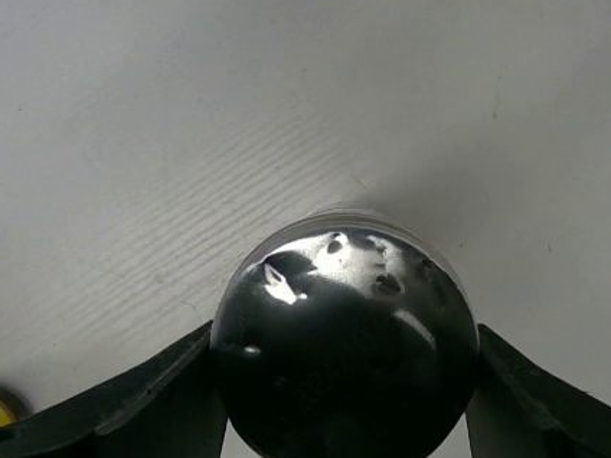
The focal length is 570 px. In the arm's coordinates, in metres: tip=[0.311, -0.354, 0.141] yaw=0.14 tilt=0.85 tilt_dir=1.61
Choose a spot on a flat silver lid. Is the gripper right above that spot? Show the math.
Flat silver lid: pixel (345, 355)
Where the gripper would land: (350, 333)
Offset right in the picture ≈ -0.003 m
Offset up in the picture ≈ 0.001 m
Picture right, in the arm's axes = (cos(yaw), sin(yaw)) = (cos(0.14), sin(0.14)) = (0.990, 0.140)
Picture up, in the arm's axes = (-sin(yaw), cos(yaw)) = (-0.140, 0.990)
Move = offset right × picture right + offset up × picture up = -0.003 × (0.990, 0.140) + 0.001 × (-0.140, 0.990) = (-0.003, 0.001) m
New position = tip + move = (0.311, -0.354) + (-0.003, 0.001) = (0.308, -0.353) m
Distance to move = √((-0.003)² + 0.001²) = 0.003 m
Lined up (within 0.02 m)? 0.003 < 0.02, so yes
